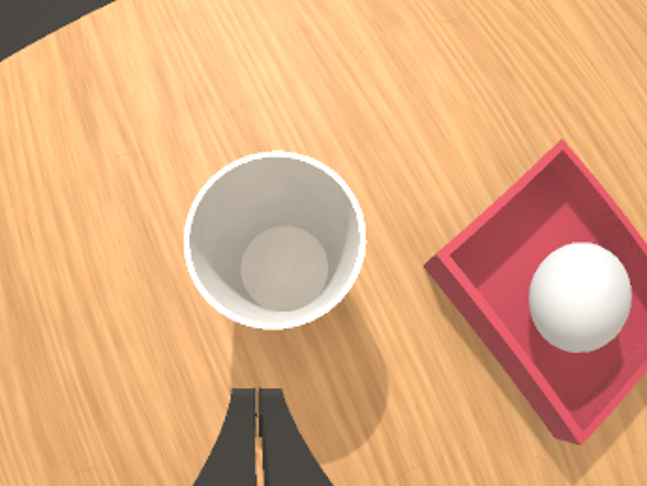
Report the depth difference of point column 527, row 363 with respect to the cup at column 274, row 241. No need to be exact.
around -5 cm

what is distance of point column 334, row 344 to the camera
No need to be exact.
around 31 cm

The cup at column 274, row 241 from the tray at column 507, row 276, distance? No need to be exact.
around 16 cm

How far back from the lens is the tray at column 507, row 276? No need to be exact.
around 32 cm

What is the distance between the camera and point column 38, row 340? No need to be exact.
around 31 cm

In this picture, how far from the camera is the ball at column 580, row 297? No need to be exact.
around 25 cm

